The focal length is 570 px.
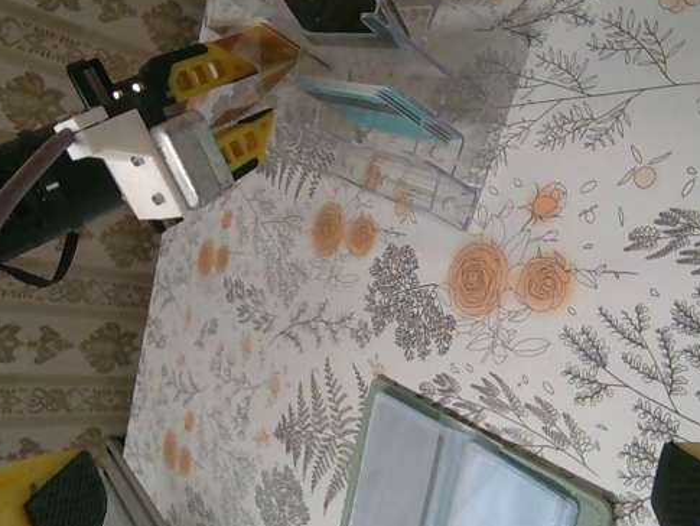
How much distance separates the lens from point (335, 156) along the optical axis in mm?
418

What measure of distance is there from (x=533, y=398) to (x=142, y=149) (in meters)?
0.213

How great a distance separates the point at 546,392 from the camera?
0.838 feet

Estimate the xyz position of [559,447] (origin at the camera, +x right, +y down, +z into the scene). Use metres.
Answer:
(0.093, 0.082, 0.247)

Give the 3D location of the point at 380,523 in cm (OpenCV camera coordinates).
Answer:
(1.7, 14.9, 32.2)

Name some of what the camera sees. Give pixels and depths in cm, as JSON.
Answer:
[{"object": "card holder", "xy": [471, 519], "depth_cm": 27.0}]

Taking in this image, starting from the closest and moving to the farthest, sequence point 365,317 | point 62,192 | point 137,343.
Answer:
point 62,192
point 365,317
point 137,343

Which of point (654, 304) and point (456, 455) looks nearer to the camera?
point (654, 304)

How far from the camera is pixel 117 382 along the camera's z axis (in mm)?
760

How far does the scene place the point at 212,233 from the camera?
578 mm

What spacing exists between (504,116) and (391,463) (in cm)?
20.0

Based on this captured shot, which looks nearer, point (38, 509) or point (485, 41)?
point (38, 509)

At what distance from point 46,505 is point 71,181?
0.841 ft

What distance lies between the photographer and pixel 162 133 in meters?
0.251

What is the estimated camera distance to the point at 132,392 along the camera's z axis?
77.4 cm

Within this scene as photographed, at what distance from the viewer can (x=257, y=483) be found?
447 mm

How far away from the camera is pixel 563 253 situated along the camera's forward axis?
0.257m

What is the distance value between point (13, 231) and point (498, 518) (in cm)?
28.2
